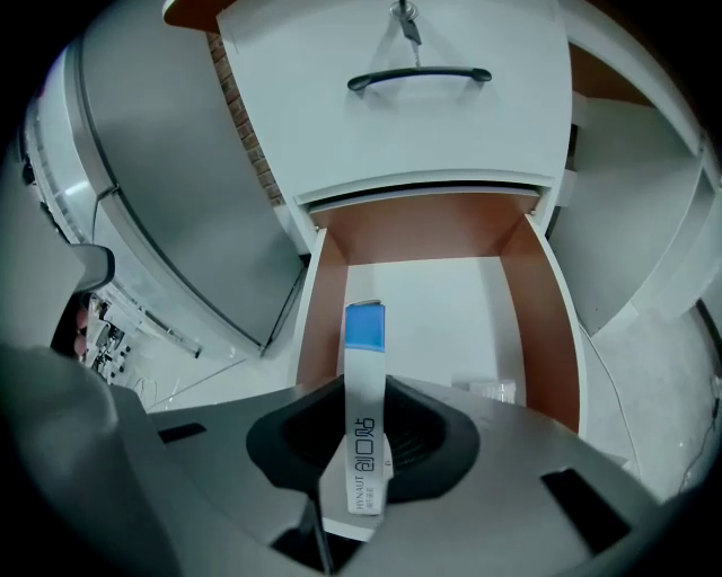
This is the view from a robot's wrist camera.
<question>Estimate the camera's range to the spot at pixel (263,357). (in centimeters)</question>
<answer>53.1 centimeters.</answer>
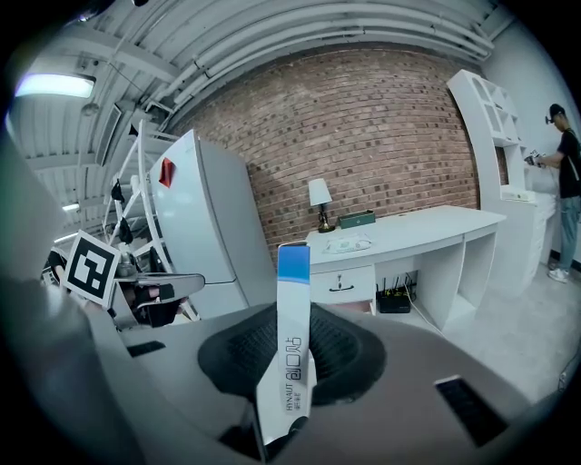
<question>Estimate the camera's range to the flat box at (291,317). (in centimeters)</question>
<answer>9.1 centimeters.</answer>
